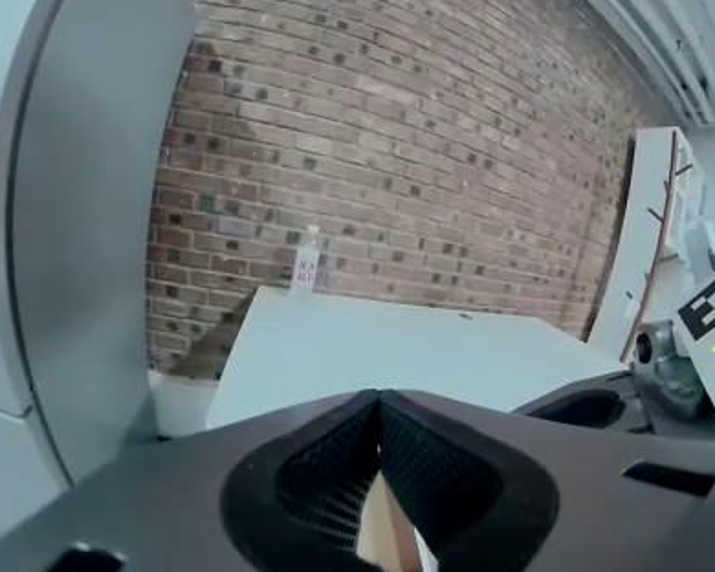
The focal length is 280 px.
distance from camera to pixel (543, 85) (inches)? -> 33.6 inches
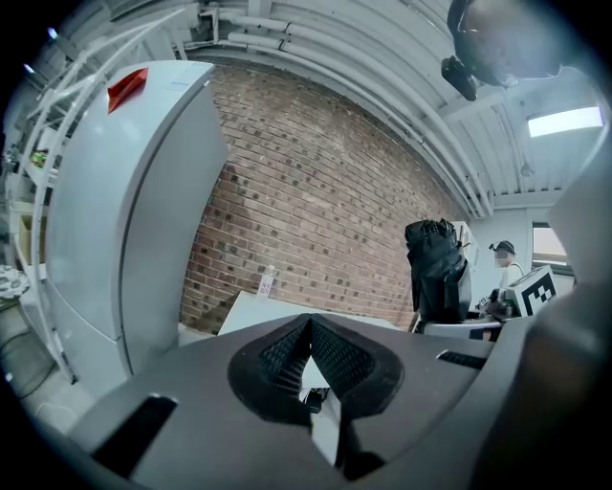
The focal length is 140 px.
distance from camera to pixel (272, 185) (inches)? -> 33.0 inches
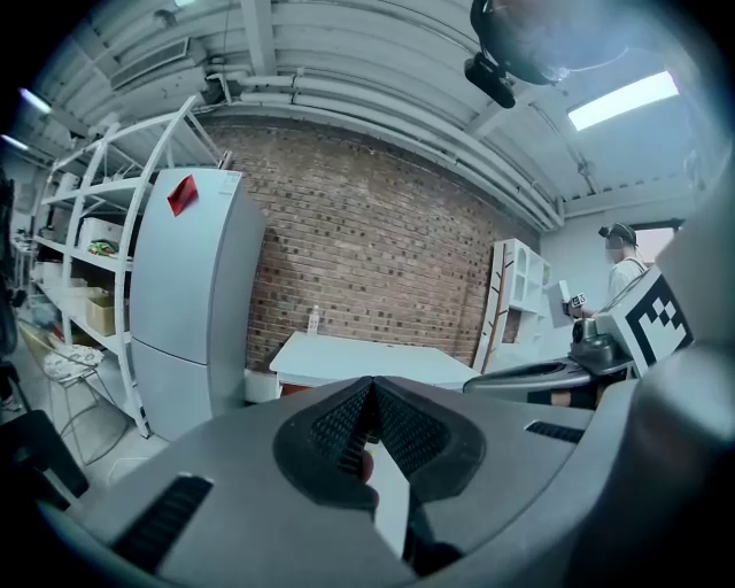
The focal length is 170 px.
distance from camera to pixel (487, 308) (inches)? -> 62.9 inches
